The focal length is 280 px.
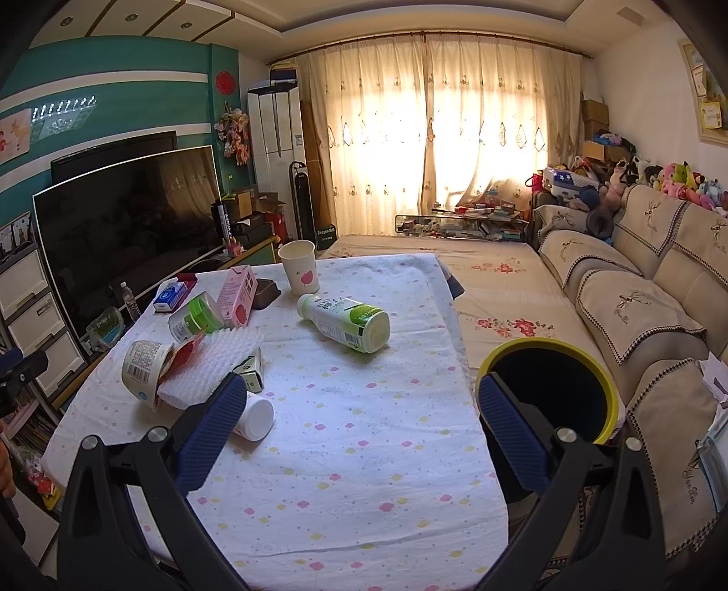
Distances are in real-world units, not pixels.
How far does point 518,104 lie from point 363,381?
2934mm

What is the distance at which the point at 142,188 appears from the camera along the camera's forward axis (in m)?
1.246

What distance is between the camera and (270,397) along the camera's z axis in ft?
0.967

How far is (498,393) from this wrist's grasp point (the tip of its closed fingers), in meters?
0.064

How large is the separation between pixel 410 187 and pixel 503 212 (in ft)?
3.203

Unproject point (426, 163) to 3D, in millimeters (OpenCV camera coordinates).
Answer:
(652, -1337, 2497)

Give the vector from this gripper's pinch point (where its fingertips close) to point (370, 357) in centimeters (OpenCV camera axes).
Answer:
(1.1, 3.8, 21.6)

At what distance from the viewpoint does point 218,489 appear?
0.614 ft

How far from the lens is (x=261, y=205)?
221.8 centimetres

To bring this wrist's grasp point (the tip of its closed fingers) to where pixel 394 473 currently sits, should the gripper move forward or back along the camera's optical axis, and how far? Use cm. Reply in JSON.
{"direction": "forward", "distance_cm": 7.8}

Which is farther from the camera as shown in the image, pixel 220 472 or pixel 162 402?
pixel 162 402

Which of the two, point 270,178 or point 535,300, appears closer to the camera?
point 535,300

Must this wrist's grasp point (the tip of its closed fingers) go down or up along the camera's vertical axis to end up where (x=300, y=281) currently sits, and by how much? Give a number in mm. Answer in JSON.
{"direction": "up", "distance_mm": 66}

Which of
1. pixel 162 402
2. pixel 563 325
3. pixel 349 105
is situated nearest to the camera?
pixel 162 402

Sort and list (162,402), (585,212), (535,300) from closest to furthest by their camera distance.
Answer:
1. (162,402)
2. (535,300)
3. (585,212)

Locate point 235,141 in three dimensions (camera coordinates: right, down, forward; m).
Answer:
(-1.103, -1.382, 2.010)

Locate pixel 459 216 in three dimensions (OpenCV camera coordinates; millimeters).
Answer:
(908, -751, 2394)

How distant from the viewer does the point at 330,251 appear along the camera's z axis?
2304 mm

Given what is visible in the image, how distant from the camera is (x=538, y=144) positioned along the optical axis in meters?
2.023

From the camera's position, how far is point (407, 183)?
2.649 metres

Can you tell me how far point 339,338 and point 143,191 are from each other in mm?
1762

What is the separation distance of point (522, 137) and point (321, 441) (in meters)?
2.948

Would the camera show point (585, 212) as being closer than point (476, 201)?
Yes

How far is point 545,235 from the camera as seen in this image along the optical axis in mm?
1726

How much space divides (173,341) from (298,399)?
0.913ft

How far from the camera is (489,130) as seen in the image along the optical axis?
2123 millimetres

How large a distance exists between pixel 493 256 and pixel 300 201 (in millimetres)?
1715
